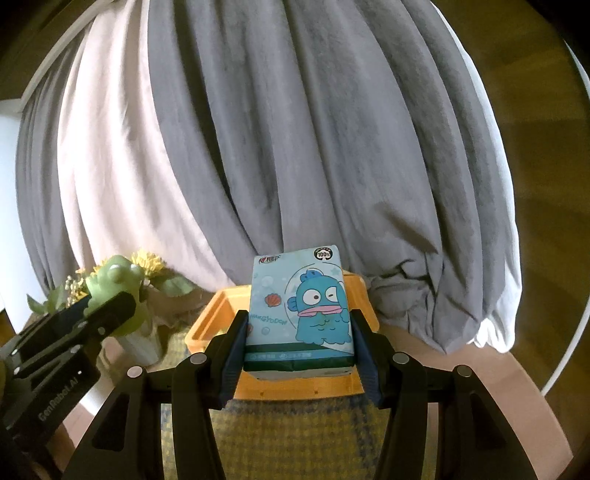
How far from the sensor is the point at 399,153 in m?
0.317

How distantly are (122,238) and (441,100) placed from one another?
0.735 meters

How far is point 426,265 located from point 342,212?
209 mm

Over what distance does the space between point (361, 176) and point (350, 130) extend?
0.088m

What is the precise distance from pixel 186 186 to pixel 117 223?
24.4 cm

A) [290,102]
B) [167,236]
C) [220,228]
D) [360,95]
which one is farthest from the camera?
[167,236]

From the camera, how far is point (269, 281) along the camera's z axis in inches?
4.76

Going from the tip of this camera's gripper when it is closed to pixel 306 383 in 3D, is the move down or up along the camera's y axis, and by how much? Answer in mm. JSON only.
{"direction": "down", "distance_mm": 177}

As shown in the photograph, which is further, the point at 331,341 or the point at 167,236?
the point at 167,236

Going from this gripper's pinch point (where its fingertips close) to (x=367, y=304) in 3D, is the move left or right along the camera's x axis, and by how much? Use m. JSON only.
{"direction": "right", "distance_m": 0.106}

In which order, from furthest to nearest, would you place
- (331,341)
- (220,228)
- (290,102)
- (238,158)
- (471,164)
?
1. (220,228)
2. (238,158)
3. (290,102)
4. (471,164)
5. (331,341)

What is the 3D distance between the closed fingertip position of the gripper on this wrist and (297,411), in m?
0.277

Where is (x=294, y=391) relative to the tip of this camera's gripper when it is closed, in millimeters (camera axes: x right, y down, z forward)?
(-8, 193, 202)

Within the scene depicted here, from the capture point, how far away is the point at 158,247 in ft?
1.581

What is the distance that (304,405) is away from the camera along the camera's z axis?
0.313 meters

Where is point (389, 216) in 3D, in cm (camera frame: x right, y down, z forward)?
(16.7, -6.8, 38.9)

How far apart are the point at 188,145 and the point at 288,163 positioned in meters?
0.209

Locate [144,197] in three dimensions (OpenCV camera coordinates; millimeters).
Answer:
(-369, -135, 443)

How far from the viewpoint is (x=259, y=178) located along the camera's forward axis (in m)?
0.431

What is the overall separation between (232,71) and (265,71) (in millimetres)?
74

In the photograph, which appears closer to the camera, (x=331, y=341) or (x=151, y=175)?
(x=331, y=341)

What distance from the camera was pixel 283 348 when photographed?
0.315ft

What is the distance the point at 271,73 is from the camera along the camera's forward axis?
12.43 inches

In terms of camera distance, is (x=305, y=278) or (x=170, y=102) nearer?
(x=305, y=278)

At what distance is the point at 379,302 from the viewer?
0.482 metres

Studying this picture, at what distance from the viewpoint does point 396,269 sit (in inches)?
19.03

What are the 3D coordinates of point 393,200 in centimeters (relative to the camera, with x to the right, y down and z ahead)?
(16.2, -9.1, 35.7)
